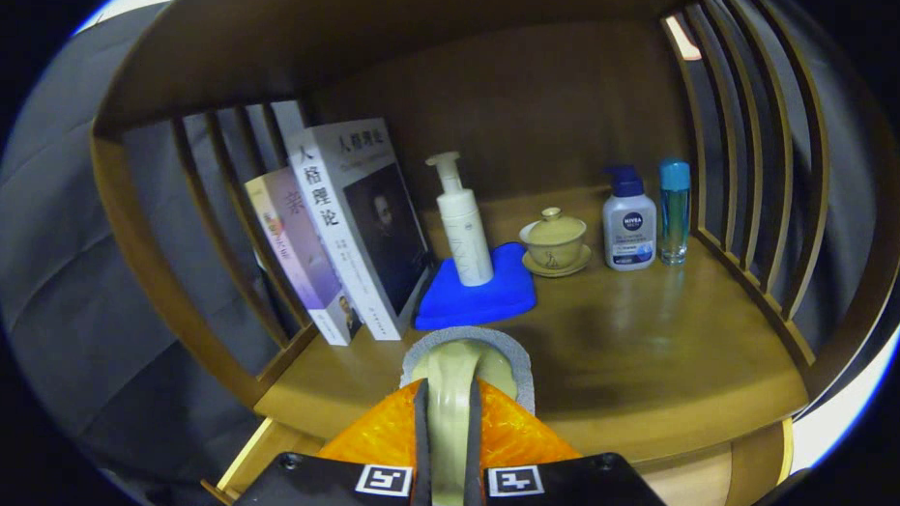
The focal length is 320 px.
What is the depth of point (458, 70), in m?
0.355
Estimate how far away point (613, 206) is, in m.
0.325
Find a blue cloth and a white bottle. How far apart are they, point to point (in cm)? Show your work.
Blue cloth: pixel (459, 305), depth ~ 34.9 cm
White bottle: pixel (630, 218), depth ~ 32.0 cm
Offset across the image ~ 22.4 cm
Depth offset = 34.9 - 32.0 = 2.9 cm
Distance = sqrt(offset across the image**2 + depth offset**2) = sqrt(22.4**2 + 2.9**2) = 22.6 cm
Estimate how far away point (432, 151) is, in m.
0.422
